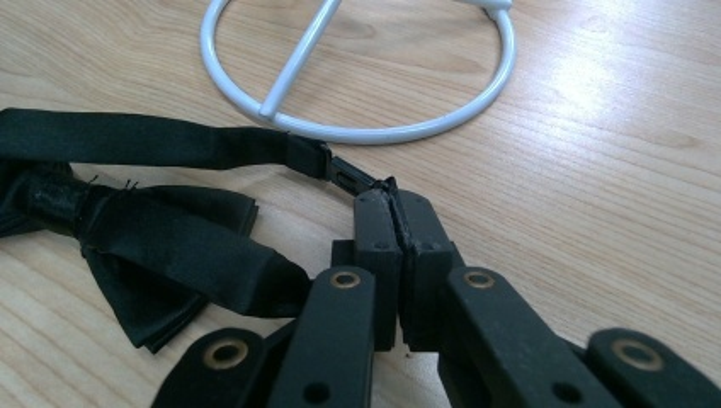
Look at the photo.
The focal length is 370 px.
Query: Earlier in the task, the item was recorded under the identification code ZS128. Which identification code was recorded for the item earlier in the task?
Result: The identification code recorded for the item was ZS128.
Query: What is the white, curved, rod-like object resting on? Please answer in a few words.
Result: A wood-grain surface
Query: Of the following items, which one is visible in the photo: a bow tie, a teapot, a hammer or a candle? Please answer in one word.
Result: Tie
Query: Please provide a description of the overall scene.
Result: A black gripper holds the end of the strap of a dark bow tie above a light wood-grain surface. The bow lies to the left of the gripper, and a white, rounded frame made of rod-like material rests beyond it.
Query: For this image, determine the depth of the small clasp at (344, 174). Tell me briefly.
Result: Approximately 104 millimeters.
